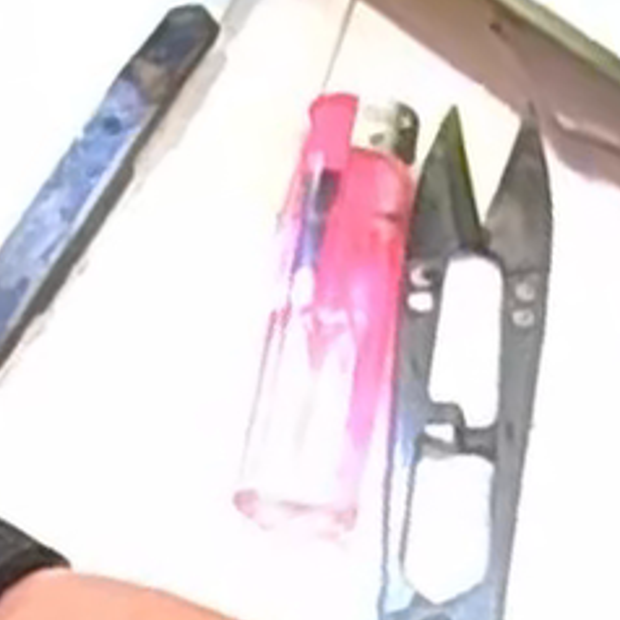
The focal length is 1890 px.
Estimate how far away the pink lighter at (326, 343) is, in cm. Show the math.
Edge pixels: (366, 99), (294, 532)
Actual span ≈ 7.0 cm
Span in the image = √((366 − 294)² + (532 − 99)²) = 439 px
Distance from the camera = focal length × actual span ÷ span in the image = 1890 × 7.0 ÷ 439 = 30.1 cm
